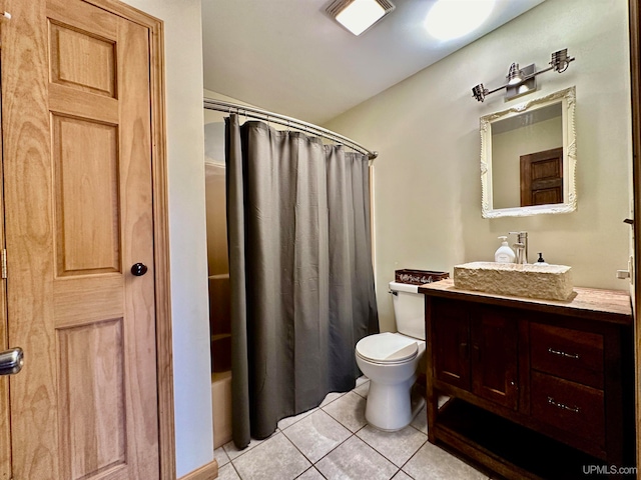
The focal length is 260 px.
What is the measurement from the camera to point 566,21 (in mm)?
1332

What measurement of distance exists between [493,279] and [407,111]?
145 cm

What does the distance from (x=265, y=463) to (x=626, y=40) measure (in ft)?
8.71

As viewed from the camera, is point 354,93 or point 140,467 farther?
point 354,93

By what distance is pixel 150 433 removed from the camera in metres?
1.04

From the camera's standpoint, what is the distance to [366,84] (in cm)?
207

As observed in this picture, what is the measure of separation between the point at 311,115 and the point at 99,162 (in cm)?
204

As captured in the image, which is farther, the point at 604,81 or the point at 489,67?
the point at 489,67

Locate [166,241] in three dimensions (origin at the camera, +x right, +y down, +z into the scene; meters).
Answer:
(-0.65, 0.01, 1.08)

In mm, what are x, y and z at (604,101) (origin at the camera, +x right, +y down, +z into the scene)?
(1376, -672, 1238)

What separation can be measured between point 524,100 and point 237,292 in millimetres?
1956

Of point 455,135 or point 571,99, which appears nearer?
point 571,99

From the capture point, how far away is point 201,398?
1.19 meters

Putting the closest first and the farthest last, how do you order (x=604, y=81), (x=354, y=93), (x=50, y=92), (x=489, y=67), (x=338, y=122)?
(x=50, y=92) < (x=604, y=81) < (x=489, y=67) < (x=354, y=93) < (x=338, y=122)

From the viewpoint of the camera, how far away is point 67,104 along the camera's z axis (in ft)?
2.98

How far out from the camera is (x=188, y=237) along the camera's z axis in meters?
1.16

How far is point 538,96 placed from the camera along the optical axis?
1426 mm

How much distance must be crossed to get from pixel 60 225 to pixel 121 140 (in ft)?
1.24

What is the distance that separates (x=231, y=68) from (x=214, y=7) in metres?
0.50

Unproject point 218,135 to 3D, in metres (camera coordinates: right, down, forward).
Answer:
(-0.86, -0.88, 2.16)

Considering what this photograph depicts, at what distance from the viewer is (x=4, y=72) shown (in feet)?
2.65

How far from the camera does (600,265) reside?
1271 mm

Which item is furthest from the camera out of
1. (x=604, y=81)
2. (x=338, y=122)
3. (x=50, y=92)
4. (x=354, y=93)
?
(x=338, y=122)
